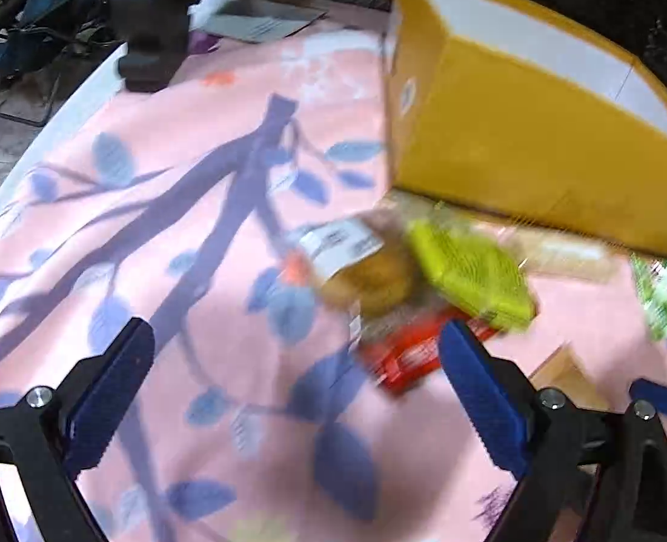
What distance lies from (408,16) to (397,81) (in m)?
0.054

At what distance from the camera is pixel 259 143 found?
0.246 metres

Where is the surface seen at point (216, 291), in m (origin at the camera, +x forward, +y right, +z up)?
(0.190, -0.061, -0.012)

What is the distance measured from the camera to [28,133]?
1.123 m

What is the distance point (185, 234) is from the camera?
0.665 ft

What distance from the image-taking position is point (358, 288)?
0.175 meters

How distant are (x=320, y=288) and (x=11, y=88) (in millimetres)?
2219

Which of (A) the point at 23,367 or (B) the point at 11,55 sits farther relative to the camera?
(B) the point at 11,55

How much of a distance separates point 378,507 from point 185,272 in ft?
0.512

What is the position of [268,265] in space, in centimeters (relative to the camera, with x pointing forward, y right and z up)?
(20.4, -3.6, 0.3)

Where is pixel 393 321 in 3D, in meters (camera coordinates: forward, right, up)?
(0.179, 0.029, -0.025)

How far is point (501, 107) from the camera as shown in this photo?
0.168 meters

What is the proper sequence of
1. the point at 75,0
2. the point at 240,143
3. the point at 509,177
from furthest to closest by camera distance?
the point at 75,0
the point at 240,143
the point at 509,177

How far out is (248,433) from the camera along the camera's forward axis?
6.12 inches

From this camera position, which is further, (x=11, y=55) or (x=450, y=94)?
(x=11, y=55)

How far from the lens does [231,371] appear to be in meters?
0.169

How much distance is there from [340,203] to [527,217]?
13.3cm

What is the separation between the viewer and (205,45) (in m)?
0.321

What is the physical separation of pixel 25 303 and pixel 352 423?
17.3cm

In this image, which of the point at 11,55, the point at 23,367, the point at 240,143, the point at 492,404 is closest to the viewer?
the point at 492,404

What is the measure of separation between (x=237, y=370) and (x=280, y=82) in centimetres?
24.0

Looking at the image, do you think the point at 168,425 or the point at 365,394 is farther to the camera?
the point at 365,394

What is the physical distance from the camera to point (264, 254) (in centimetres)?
20.7
